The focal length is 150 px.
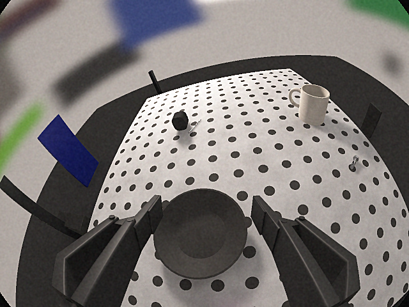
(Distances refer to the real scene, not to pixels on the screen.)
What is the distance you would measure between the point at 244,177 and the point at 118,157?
38.0cm

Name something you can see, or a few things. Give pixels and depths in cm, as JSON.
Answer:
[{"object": "plate", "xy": [201, 234], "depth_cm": 22.2}, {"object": "bolt", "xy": [354, 161], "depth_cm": 20.7}, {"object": "charger", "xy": [180, 121], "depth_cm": 40.8}, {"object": "mug", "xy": [311, 104], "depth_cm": 28.2}]

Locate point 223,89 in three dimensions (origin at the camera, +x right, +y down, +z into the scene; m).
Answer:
(0.074, -0.243, 0.550)

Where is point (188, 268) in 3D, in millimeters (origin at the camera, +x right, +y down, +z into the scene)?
(-23, 165, 178)

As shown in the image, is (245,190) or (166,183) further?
(166,183)

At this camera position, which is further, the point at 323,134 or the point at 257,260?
the point at 323,134

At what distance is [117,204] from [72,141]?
213.3 centimetres

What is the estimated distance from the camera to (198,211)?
0.821ft

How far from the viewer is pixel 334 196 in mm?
194

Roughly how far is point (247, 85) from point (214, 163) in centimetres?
38.2

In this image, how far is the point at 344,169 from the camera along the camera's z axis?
8.47 inches

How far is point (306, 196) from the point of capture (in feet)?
0.705

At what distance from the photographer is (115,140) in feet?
7.921

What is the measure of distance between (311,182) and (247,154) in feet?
0.472

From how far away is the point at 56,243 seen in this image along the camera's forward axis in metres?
1.174

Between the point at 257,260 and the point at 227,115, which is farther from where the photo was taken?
the point at 227,115

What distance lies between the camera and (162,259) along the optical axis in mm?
187

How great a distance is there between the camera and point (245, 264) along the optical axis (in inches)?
6.91
